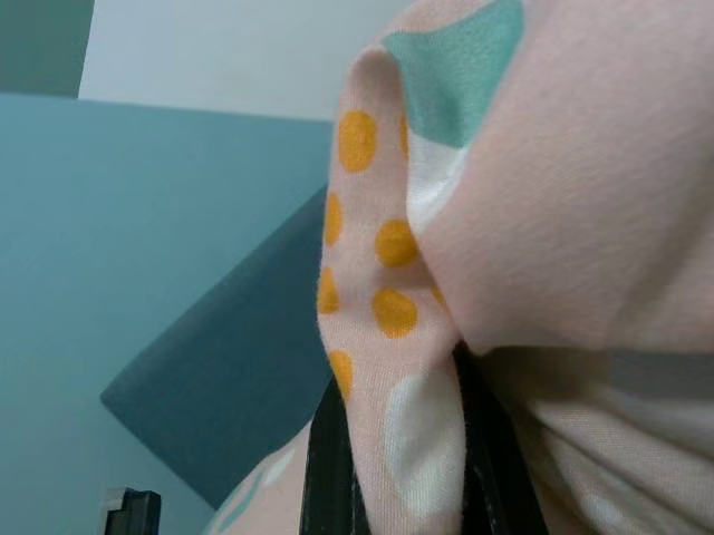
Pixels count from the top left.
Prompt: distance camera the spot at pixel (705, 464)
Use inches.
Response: 2.6 inches

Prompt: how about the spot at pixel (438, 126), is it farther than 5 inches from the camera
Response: no

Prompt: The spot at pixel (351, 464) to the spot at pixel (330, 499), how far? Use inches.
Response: 0.2 inches

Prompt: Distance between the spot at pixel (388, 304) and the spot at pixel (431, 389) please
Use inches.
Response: 0.5 inches

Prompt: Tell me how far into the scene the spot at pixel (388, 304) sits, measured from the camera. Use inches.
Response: 2.6 inches

